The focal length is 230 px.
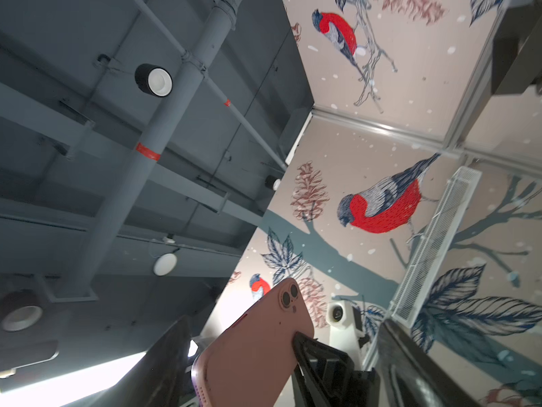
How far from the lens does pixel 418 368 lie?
0.211ft

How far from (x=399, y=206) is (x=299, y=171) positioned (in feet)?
1.337

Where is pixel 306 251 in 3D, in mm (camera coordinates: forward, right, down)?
(869, 137, 171)

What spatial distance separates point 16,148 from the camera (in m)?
1.744

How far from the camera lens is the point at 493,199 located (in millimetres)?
657

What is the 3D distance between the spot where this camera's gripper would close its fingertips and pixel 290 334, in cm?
17.3

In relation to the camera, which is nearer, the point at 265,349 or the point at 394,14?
the point at 265,349

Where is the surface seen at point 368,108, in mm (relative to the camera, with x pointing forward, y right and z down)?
(815, 359, -328)

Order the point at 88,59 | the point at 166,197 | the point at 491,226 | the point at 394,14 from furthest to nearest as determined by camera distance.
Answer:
the point at 166,197 → the point at 88,59 → the point at 491,226 → the point at 394,14

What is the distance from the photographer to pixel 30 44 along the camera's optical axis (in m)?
1.627

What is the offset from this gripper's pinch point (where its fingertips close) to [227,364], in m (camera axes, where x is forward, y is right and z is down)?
(0.086, -0.038, 0.068)

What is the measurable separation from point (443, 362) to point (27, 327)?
2077 mm

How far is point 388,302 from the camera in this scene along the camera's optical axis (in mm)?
712

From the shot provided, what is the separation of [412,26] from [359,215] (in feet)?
1.734

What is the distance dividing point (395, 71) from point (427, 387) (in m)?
0.762

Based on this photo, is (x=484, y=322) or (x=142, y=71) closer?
(x=484, y=322)

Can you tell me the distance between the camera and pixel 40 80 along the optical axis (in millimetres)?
1726

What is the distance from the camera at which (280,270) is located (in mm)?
891

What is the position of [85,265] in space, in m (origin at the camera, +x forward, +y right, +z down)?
(1.645, -1.264, 0.393)

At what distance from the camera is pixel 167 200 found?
9.307ft

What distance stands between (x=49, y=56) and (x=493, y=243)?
2.702 meters

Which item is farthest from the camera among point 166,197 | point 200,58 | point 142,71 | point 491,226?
point 166,197

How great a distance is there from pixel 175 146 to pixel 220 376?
2.837 meters

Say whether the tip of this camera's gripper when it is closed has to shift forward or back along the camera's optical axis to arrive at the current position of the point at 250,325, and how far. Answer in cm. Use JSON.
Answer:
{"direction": "forward", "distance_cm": 11.6}

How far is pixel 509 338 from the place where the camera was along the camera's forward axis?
1.868 feet

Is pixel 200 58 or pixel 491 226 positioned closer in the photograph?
pixel 491 226

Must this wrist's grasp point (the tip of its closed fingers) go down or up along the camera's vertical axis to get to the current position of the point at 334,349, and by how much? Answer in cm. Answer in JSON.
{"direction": "down", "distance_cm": 11.3}
